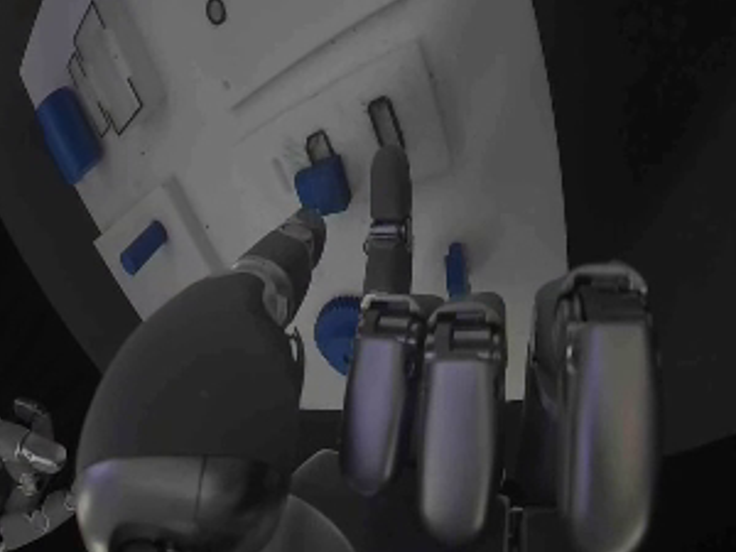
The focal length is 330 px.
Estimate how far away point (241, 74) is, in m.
0.16
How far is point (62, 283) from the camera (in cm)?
41.7
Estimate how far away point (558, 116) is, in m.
0.13
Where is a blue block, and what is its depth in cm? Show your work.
Location: (322, 187)
Endpoints: (297, 194), (346, 181)
Size in pixels = sqrt((346 - 297)**2 + (194 - 181)**2) = 51 px
Physical size ~ 2.6 cm
Distance from the camera = focal length * physical size / size in pixels = 330 * 2.6 / 51 = 16.8 cm
